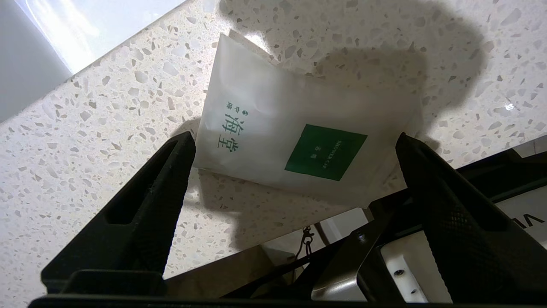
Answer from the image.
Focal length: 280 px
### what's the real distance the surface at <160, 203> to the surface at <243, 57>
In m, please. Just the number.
0.063

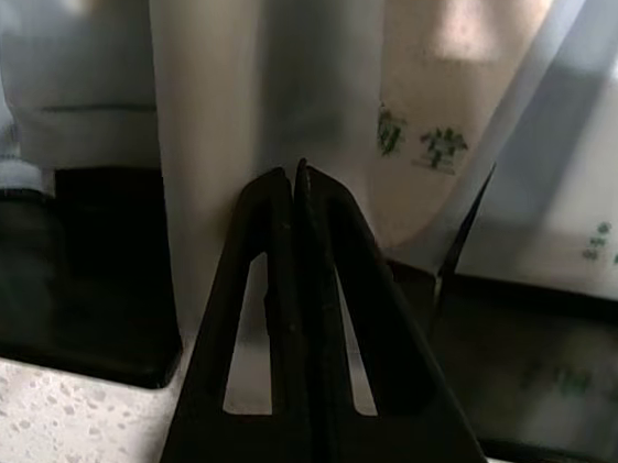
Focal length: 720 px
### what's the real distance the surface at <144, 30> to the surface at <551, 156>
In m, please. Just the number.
0.074

